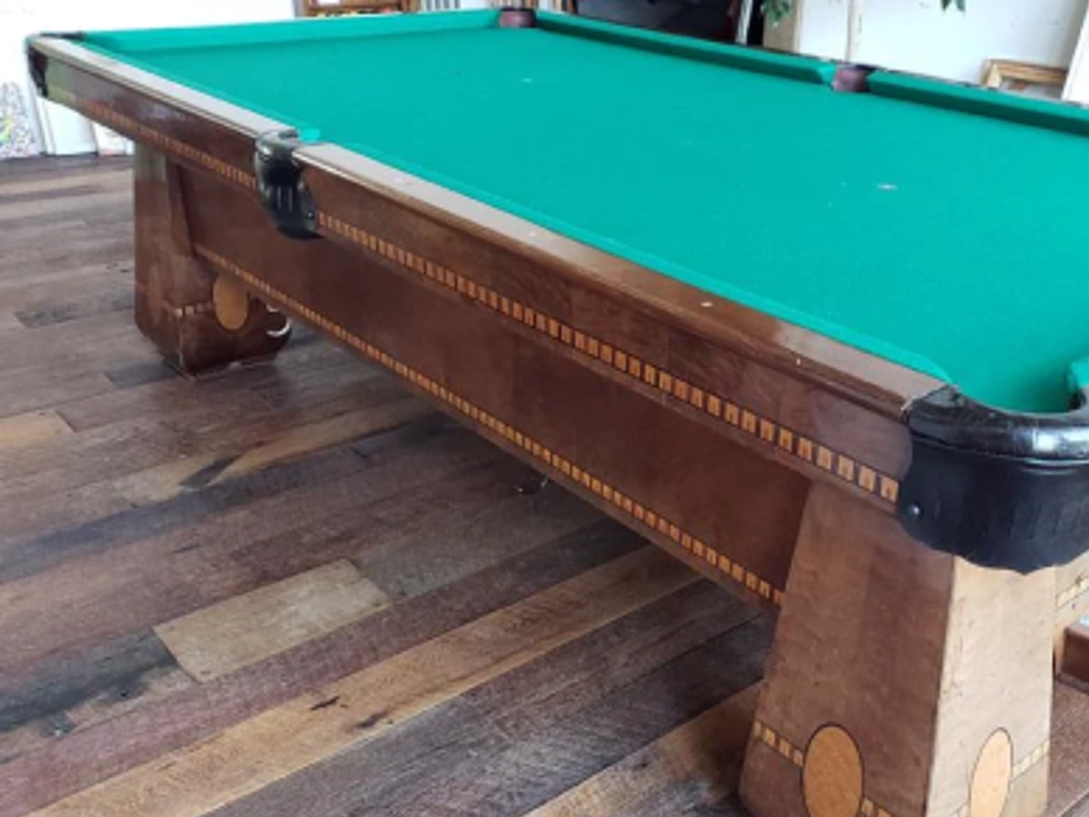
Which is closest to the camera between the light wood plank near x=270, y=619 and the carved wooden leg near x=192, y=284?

The light wood plank.

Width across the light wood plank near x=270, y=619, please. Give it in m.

0.13m.

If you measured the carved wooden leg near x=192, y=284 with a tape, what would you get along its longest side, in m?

0.61m.

